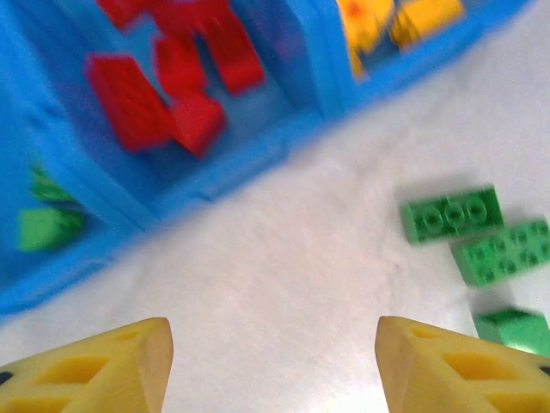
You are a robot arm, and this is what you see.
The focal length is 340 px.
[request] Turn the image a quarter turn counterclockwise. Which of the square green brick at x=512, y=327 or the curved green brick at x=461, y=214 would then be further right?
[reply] The square green brick.
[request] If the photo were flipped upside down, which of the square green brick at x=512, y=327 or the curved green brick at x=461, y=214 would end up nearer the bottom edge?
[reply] The curved green brick.
